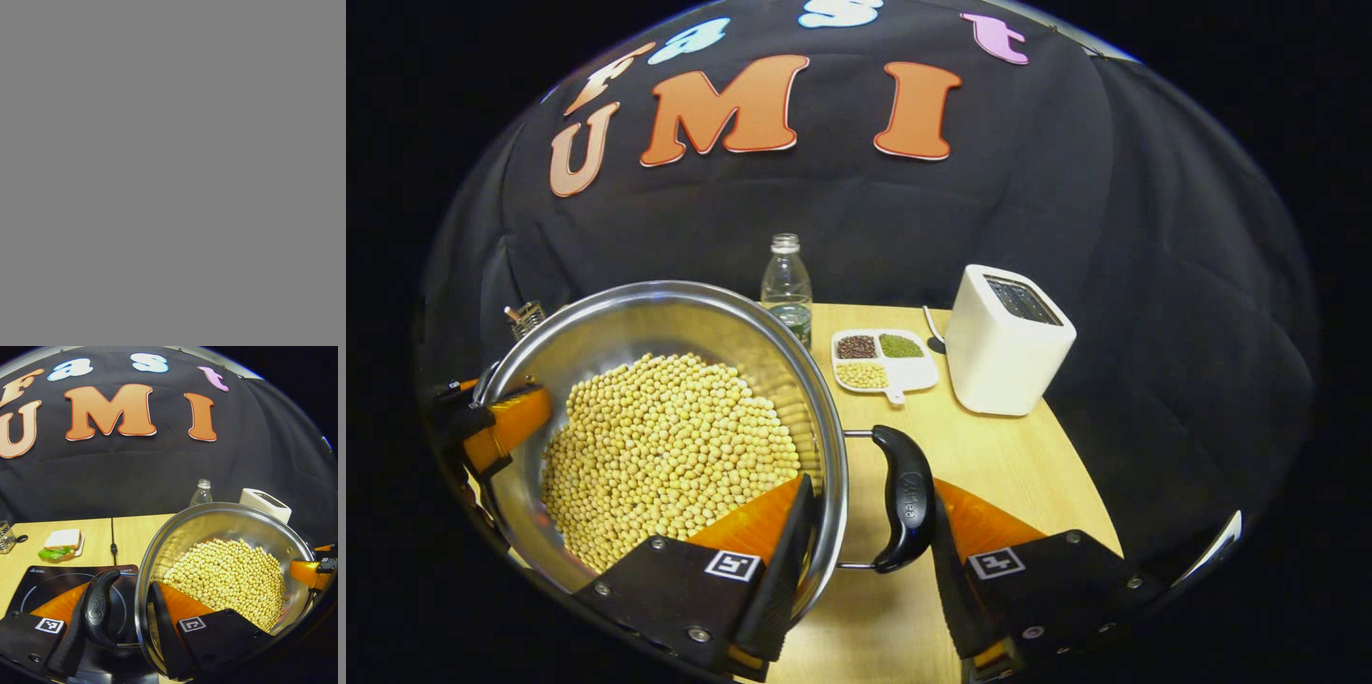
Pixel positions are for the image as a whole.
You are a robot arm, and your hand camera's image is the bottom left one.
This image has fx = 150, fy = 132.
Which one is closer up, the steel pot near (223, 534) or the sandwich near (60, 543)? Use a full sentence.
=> In the comparison between the steel pot near (223, 534) and the sandwich near (60, 543), the closer to the camera is the steel pot.
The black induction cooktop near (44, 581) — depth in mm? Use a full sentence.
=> The black induction cooktop near (44, 581) appears at a camera distance of 210 mm.
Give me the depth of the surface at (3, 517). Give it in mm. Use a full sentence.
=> The scene depth at the surface at (3, 517) is 450 mm.
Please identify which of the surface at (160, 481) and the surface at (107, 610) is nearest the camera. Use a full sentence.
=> Comparing how far the surface at (160, 481) and the surface at (107, 610) are from the camera, the nearer is the surface at (107, 610).
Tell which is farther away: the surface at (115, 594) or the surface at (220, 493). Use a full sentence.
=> In this photo, of the surface at (115, 594) and the surface at (220, 493), the more distant one is the surface at (220, 493).
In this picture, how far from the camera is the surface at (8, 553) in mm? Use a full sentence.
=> From the lens, the surface at (8, 553) is about 280 mm away.
